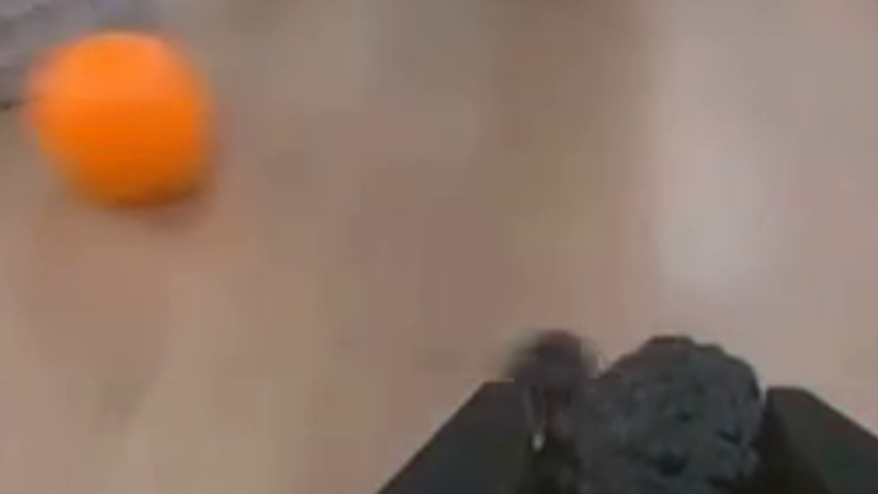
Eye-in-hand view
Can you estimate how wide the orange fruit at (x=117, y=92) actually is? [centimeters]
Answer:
Maybe 5.4 centimeters.
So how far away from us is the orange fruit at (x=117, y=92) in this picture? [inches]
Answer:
Roughly 13.5 inches.
